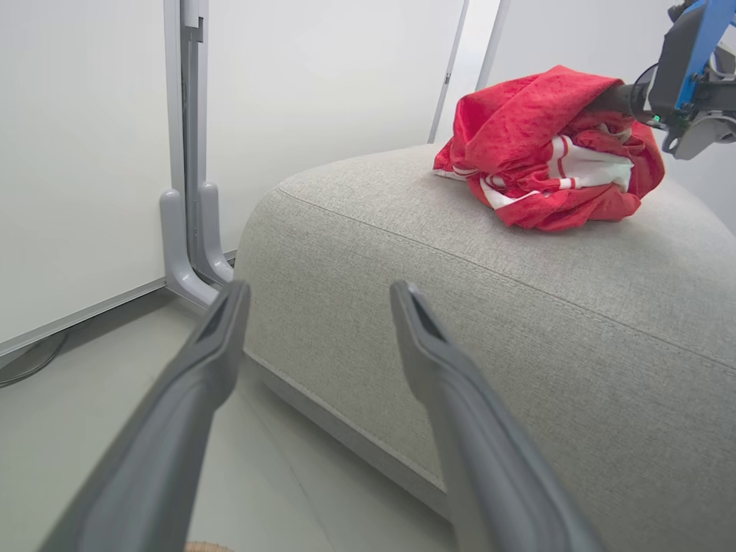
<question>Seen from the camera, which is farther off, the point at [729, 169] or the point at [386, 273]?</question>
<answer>the point at [729, 169]</answer>
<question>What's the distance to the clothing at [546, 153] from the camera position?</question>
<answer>13.5 inches</answer>
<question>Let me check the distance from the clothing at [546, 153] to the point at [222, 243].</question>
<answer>24.4 inches</answer>
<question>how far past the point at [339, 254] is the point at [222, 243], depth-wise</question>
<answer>15.6 inches</answer>
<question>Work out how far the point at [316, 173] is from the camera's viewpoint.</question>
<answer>17.5 inches</answer>
